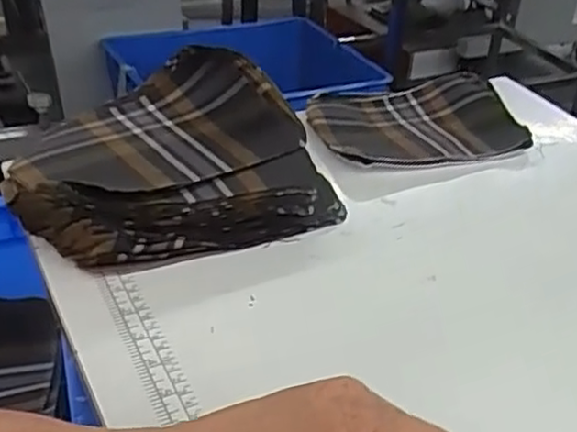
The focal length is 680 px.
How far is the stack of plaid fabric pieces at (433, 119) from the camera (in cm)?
64.1
